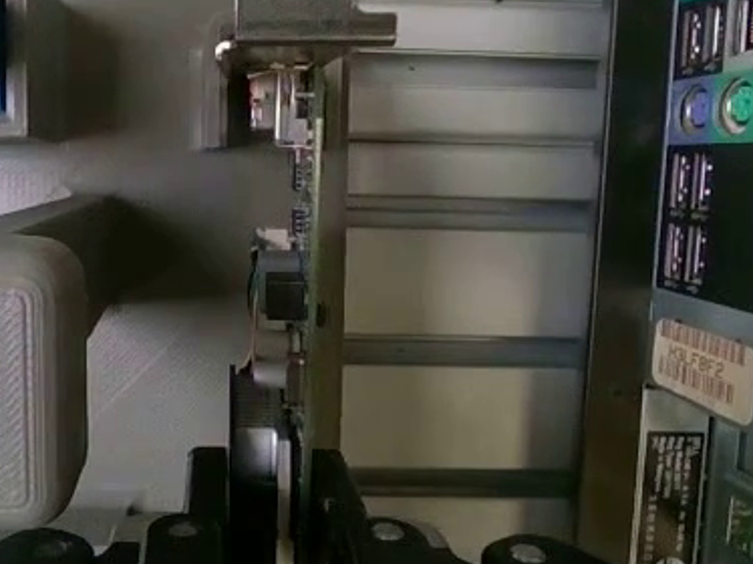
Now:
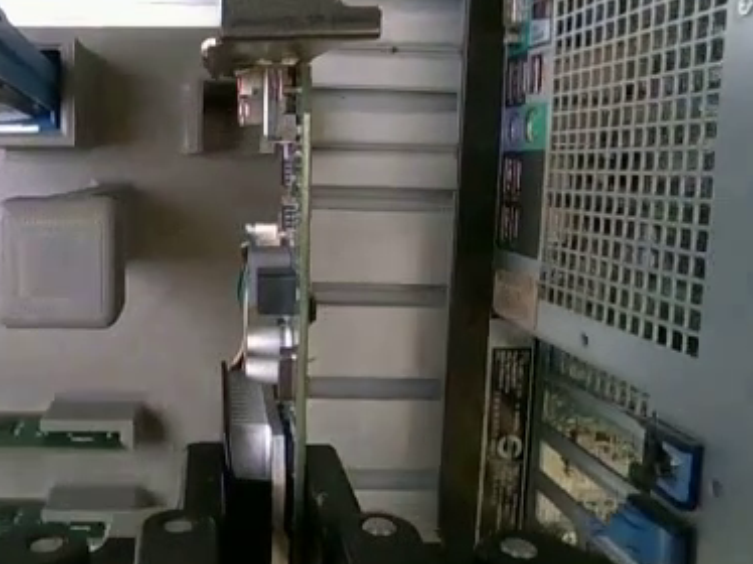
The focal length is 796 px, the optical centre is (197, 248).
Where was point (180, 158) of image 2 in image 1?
[188, 155]
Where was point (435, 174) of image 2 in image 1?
[560, 178]
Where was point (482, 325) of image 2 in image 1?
[631, 397]
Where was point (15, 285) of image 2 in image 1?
out of view
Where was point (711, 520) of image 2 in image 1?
out of view
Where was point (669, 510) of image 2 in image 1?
out of view
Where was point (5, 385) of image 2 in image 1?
out of view
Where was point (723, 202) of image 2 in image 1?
out of view
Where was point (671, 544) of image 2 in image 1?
out of view
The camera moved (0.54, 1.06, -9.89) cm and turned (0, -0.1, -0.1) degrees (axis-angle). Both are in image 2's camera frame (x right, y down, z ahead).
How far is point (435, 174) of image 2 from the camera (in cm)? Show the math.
Same point in image 1: (560, 178)
Lens distortion: small
Without the rotation = (560, 178) rotated by (0, 0.1, 0.1) degrees = (562, 179)
Disparity in x = 562 − 435 = 127 px
Pixels from centre = 562 − 197 = 365 px
Depth = (focal length × move right − pixels from centre × move ahead) ÷ disparity = (796 × 0.54 − 365 × (-9.89)) ÷ 127 = (429.84 − (-3609.85)) ÷ 127 = 4039.69 ÷ 127 = 31.8 cm
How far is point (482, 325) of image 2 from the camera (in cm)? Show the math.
Same point in image 1: (631, 397)
Lens distortion: small
Without the rotation = (631, 397) rotated by (0, 0.1, 0.1) degrees = (633, 398)
Disparity in x = 633 − 482 = 151 px
Pixels from centre = 633 − 197 = 436 px
Depth = (focal length × move right − pixels from centre × move ahead) ÷ disparity = (796 × 0.54 − 436 × (-9.89)) ÷ 151 = (429.84 − (-4312.04)) ÷ 151 = 4741.88 ÷ 151 = 31.4 cm
